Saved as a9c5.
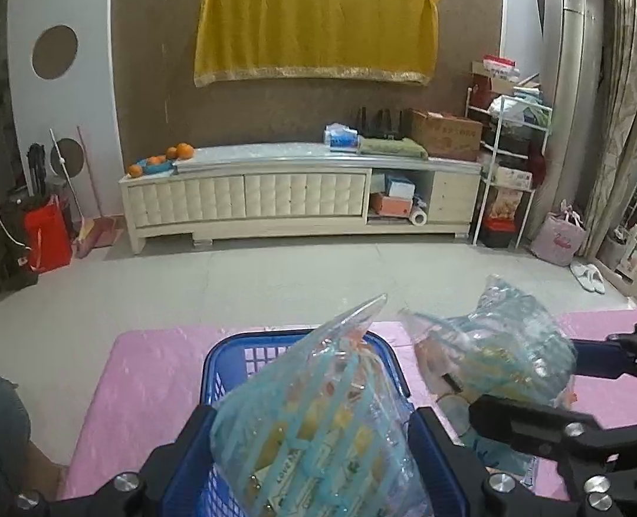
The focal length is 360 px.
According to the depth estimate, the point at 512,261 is 1.65 m from the camera.
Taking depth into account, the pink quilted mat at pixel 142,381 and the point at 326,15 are 1.65 m apart.
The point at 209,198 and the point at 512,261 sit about 1.47 m from each other.
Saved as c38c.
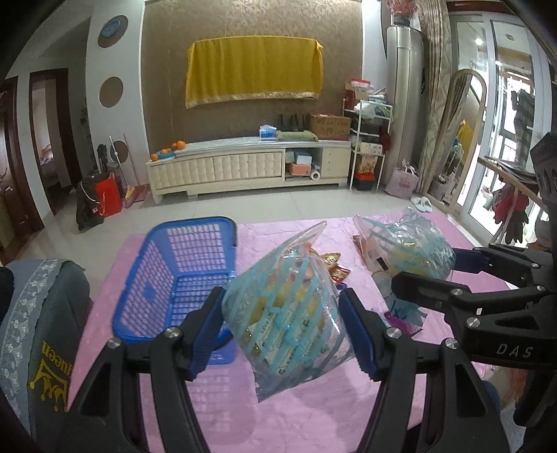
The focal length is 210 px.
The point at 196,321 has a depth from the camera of 0.08 m.
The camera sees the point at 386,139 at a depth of 1.50 m.
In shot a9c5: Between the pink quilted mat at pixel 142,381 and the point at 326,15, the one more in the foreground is the pink quilted mat at pixel 142,381.
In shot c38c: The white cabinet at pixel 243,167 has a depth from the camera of 1.55 m.
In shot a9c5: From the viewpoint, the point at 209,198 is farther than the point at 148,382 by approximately 1.09 m.
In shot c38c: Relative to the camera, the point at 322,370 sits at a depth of 0.09 m.
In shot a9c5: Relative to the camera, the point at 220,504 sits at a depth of 0.23 m.
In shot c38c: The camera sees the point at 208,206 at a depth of 1.51 m.
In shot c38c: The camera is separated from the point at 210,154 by 1.43 m.
